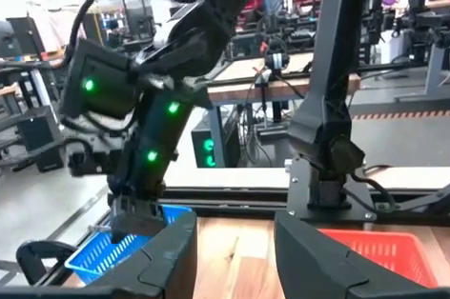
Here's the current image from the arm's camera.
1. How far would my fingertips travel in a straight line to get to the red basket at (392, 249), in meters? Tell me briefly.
0.323 metres from the fingertips.
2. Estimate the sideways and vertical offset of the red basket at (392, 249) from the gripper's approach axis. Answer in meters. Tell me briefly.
Move 0.199 metres to the right and 0.147 metres down.
